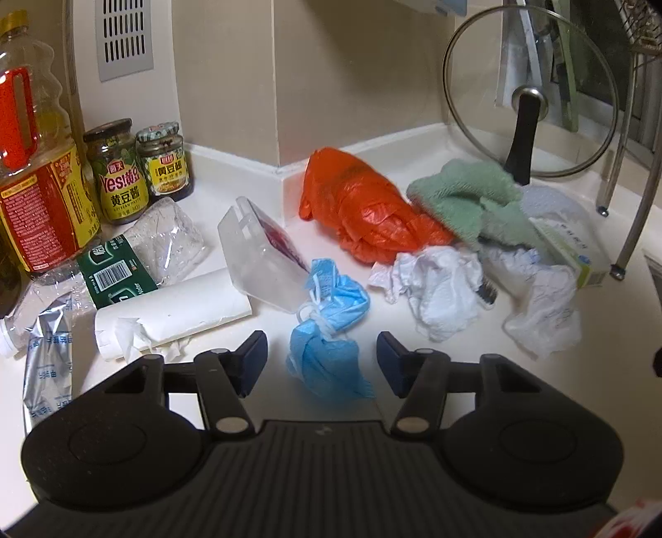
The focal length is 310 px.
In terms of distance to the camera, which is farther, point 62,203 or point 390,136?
point 390,136

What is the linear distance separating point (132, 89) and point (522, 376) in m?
0.48

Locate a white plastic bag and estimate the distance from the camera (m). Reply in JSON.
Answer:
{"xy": [542, 311], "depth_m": 0.175}

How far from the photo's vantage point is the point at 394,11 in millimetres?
303

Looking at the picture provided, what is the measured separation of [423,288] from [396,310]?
0.03 metres

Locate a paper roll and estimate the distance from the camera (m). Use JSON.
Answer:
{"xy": [178, 315], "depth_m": 0.183}

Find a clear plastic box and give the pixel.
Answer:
(261,257)

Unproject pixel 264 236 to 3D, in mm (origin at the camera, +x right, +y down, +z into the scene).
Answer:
(-37, -16, 189)

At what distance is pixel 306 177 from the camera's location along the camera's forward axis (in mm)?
286

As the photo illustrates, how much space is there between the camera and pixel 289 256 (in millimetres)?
192

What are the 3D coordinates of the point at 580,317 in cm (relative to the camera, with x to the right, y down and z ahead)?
(23.1, 5.0, 20.2)

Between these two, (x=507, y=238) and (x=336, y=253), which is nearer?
(x=507, y=238)

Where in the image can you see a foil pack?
(46, 364)

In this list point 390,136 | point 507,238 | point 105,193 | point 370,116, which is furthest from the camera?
point 390,136

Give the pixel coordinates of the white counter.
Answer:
[265, 323]

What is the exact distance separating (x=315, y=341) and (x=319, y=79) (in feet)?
0.84

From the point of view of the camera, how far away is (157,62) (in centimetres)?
32.0

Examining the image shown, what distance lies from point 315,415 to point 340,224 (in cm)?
14.7

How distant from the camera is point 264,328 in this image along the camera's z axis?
20.5cm

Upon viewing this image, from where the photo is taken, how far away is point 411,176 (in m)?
0.44

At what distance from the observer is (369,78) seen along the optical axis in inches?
13.06

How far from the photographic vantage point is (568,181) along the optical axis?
0.45 m

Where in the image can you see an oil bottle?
(33, 166)
